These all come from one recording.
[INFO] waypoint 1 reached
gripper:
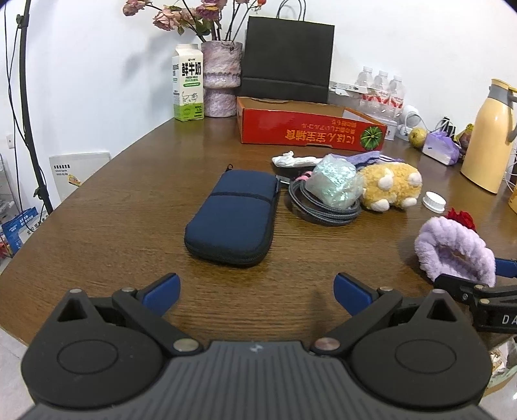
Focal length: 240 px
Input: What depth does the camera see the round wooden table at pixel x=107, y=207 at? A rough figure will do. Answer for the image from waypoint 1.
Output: ~254mm
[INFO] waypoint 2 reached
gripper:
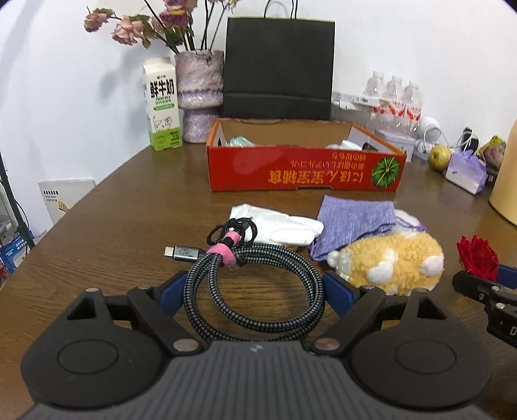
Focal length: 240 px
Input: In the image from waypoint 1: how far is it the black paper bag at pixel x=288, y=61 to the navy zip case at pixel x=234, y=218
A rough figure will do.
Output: ~591mm
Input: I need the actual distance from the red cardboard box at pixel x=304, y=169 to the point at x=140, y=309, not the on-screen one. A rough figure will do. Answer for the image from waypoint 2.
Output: ~310mm
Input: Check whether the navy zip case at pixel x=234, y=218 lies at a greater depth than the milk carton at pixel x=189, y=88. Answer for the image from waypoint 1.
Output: no
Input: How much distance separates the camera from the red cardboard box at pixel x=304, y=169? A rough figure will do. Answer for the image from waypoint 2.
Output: ~346mm
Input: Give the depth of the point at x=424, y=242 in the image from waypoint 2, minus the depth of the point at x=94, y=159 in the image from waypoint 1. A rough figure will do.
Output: -693mm
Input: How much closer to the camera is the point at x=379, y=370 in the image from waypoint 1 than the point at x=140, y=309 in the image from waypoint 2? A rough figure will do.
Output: 30mm
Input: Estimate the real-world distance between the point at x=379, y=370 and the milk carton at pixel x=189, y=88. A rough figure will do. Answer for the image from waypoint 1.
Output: ~708mm
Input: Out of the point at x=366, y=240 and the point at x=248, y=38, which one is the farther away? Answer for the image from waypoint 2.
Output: the point at x=248, y=38
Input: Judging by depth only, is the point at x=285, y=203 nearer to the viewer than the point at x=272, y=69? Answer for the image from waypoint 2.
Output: yes
